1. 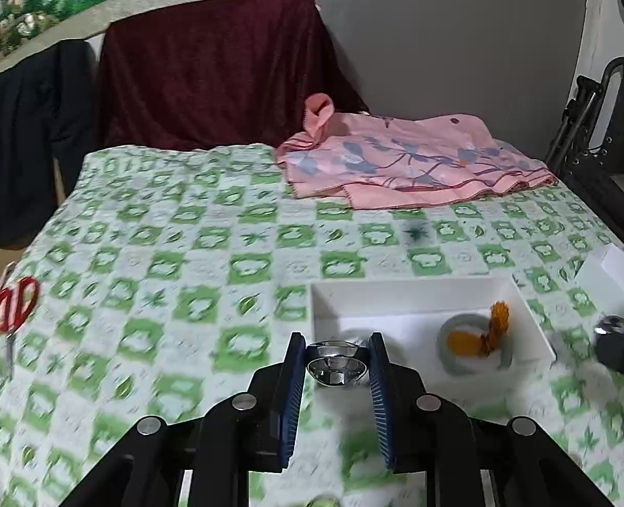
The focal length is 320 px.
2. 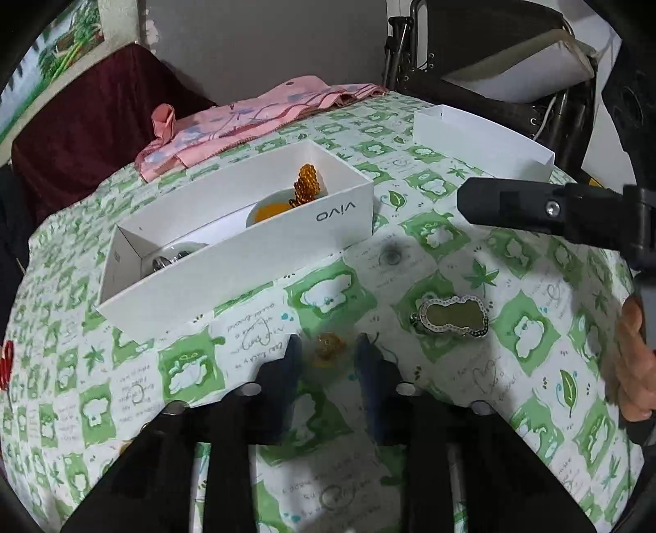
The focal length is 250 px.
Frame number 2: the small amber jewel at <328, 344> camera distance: 12.9 centimeters.
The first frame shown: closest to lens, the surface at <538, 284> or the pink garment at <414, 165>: The surface at <538, 284>.
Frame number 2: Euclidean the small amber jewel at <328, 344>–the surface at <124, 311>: 12.3 centimeters.
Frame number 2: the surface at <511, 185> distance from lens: 7.0 centimeters.
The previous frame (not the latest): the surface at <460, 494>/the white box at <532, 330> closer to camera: The surface at <460, 494>.
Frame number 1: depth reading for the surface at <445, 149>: 56.2 centimeters.
